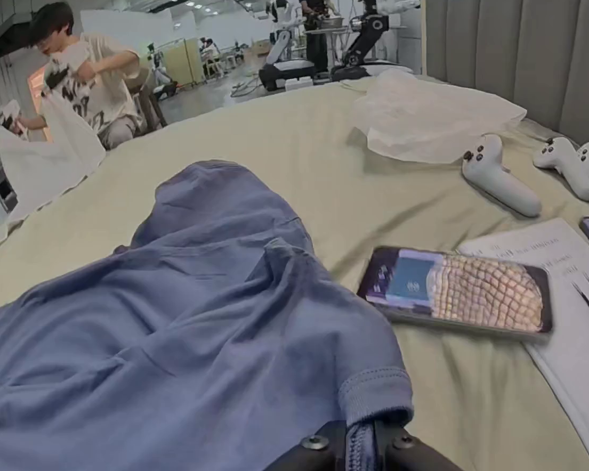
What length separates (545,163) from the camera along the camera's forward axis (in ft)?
1.088

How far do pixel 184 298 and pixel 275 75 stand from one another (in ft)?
13.136

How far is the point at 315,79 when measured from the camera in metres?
3.487

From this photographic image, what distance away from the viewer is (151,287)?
0.262 m

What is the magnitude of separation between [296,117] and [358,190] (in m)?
0.373

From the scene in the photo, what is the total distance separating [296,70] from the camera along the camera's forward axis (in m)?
3.518

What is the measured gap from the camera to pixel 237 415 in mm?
154

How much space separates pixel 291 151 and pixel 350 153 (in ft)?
0.324

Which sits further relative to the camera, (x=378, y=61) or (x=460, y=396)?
(x=378, y=61)

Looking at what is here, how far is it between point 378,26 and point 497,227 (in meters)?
2.609

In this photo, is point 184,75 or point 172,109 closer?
point 172,109

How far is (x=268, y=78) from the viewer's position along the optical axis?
373.1cm

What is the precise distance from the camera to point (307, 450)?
7.1 cm

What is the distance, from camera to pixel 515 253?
0.222m

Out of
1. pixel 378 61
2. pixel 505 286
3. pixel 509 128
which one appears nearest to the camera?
pixel 505 286

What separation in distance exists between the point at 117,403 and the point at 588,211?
51.2 centimetres

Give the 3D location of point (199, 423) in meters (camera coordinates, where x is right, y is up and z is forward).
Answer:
(-0.062, -0.106, 0.153)

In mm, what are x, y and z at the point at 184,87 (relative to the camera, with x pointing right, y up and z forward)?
(-2590, 3373, 6267)

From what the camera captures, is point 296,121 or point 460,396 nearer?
point 460,396

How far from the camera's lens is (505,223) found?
0.258 metres

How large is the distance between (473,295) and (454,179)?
0.653 feet

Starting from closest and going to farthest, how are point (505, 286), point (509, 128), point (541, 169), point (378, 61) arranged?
point (505, 286), point (541, 169), point (509, 128), point (378, 61)

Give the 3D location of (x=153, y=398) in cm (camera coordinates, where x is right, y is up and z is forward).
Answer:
(-10.3, -10.3, 17.6)
